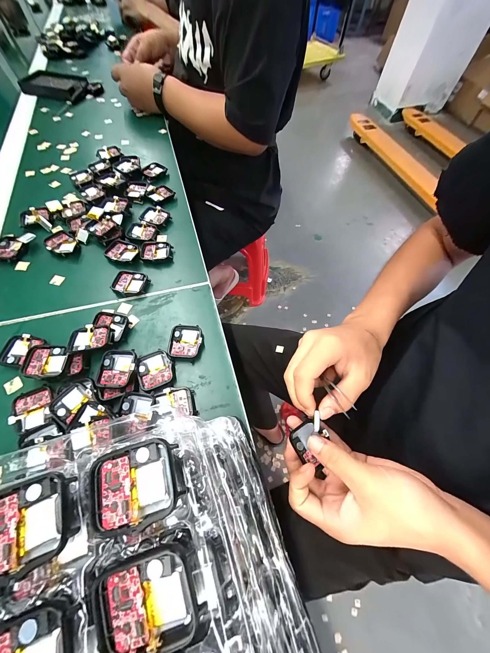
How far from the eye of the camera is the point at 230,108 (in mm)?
454

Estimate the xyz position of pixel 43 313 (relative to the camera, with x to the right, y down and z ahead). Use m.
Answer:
(-0.265, -0.017, 0.312)

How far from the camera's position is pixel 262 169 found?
23.77 inches

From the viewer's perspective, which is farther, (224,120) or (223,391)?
(224,120)

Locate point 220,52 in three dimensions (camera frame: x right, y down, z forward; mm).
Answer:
(-43, -483, 419)

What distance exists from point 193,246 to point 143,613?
0.368 m

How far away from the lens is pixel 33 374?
254mm

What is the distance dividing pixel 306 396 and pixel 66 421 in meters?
0.239

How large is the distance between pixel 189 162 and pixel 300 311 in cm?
79.8

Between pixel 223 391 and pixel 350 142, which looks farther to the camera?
pixel 350 142

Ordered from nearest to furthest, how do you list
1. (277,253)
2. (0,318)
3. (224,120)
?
(0,318), (224,120), (277,253)

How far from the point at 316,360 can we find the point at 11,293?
1.338 ft

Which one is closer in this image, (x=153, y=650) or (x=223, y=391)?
(x=153, y=650)

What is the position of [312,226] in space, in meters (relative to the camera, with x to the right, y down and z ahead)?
(0.432, -0.638, 1.522)

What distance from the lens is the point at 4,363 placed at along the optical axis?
0.269 m

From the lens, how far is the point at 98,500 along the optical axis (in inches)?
4.85

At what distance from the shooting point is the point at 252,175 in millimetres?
602

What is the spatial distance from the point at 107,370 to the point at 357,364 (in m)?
0.265

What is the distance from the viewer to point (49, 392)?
25.6 cm

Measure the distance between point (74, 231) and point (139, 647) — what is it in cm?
45.3

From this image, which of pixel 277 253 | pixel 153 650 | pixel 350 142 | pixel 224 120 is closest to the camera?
pixel 153 650

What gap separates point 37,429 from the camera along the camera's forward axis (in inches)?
9.32

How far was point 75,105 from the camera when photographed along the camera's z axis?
57.4 cm
